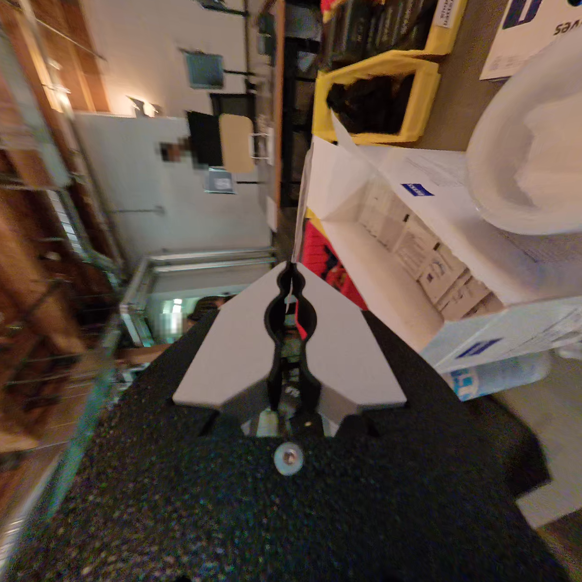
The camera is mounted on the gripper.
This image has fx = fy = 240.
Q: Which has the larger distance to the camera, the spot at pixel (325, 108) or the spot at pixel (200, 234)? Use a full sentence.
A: Looking at the spot at pixel (325, 108) and the spot at pixel (200, 234), the one further back is the spot at pixel (200, 234).
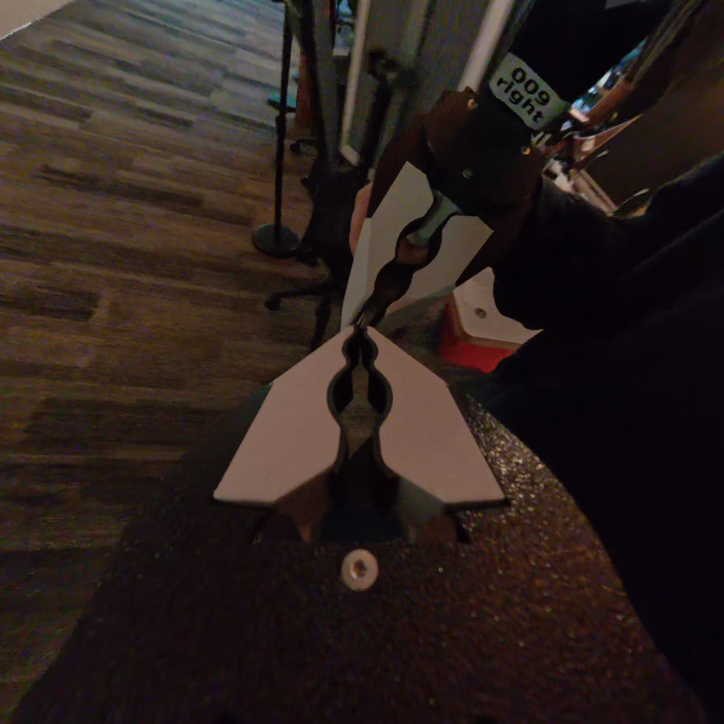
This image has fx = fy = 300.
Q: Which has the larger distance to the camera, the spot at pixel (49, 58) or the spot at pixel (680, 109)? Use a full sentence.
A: Looking at the spot at pixel (49, 58) and the spot at pixel (680, 109), the one further back is the spot at pixel (49, 58).
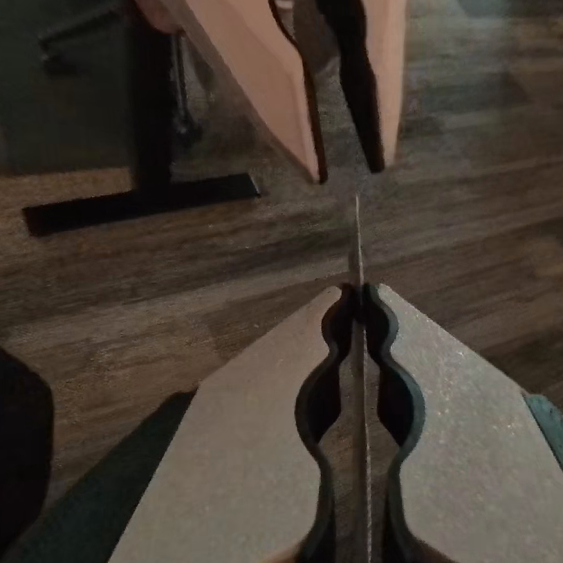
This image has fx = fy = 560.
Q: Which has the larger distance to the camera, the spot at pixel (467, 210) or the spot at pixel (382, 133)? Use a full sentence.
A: Looking at the spot at pixel (467, 210) and the spot at pixel (382, 133), the one further back is the spot at pixel (467, 210).
